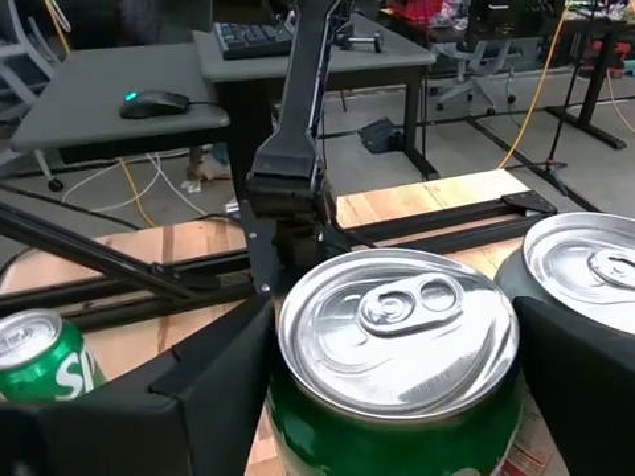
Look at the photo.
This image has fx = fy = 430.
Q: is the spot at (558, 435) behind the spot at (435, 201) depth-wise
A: No
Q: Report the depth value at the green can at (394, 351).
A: Roughly 0.089m.
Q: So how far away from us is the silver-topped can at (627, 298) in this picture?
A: About 0.104m.
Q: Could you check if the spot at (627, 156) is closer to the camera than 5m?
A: Yes
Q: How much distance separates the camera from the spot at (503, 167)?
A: It's roughly 2.468m from the lens.
